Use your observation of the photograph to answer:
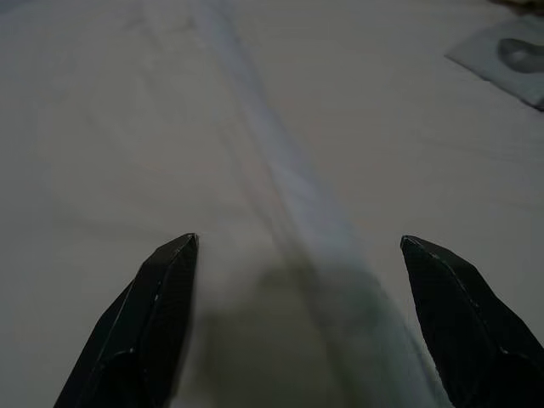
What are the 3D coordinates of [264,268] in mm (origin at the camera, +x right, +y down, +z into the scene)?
(-2, 23, 116)

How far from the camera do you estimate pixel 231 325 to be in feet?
0.35

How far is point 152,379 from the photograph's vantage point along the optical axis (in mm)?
72

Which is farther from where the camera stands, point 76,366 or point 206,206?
point 206,206

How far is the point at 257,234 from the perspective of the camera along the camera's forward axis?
0.405ft

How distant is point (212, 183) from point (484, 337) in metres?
0.10

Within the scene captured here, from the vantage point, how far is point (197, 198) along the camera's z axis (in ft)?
0.43

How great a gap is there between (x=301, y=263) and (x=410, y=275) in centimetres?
3.5

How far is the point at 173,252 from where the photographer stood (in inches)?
3.65

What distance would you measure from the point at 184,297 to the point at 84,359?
0.103ft

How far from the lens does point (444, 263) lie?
88 mm

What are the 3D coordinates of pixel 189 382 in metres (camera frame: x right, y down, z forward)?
(-0.023, 0.051, 0.095)

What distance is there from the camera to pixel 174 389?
0.308 feet

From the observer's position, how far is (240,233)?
12.4cm

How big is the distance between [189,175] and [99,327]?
76mm

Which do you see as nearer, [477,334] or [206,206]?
[477,334]

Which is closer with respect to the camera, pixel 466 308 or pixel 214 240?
pixel 466 308
